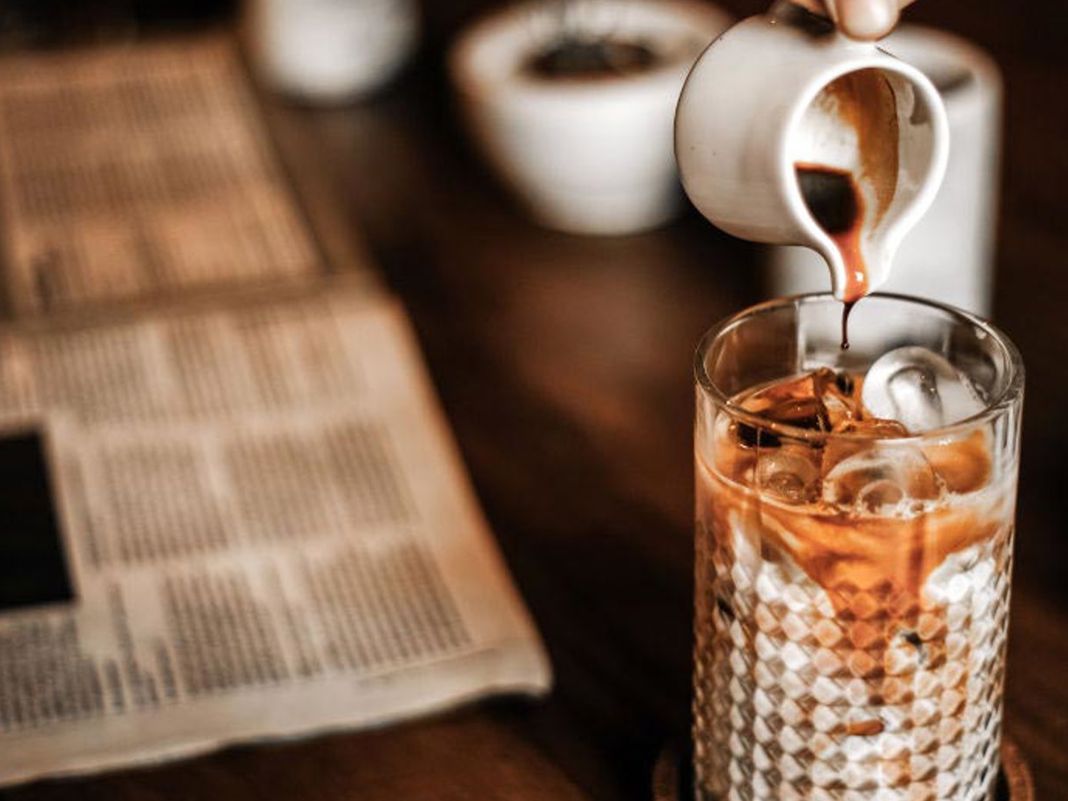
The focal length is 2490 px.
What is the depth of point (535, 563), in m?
0.78
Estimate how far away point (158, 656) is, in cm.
73.5
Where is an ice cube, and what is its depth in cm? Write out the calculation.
Position in the image: (919, 390)
Edges: (868, 379), (983, 403)
Span in pixels = sqrt((983 - 868)^2 + (403 - 379)^2) = 117 px
Physical span: about 2.9 cm
Depth = focal length * physical span / span in pixels = 2490 * 2.9 / 117 = 61.7 cm
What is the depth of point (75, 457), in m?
0.84
